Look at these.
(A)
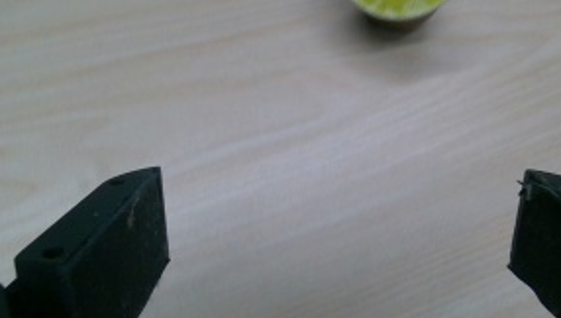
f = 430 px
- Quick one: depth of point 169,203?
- Maybe 15.9cm.
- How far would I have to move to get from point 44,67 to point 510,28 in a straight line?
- Best guess: 22.4cm.
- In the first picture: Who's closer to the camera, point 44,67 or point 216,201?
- The closer one is point 216,201.
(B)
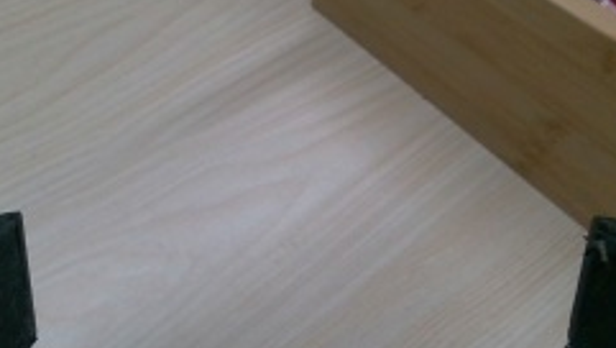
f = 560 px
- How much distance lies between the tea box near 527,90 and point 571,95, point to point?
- Roughly 1.7cm.
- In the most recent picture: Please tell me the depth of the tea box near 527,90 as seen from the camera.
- About 23.2cm.
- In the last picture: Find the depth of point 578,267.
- Estimated at 22.9cm.
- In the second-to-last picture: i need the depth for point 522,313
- 13.7cm.
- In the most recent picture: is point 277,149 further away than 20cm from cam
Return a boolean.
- true
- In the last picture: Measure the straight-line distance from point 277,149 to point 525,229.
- Approximately 10.9cm.
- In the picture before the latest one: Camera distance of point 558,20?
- 21.5cm or so.
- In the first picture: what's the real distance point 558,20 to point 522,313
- Just about 16.0cm.
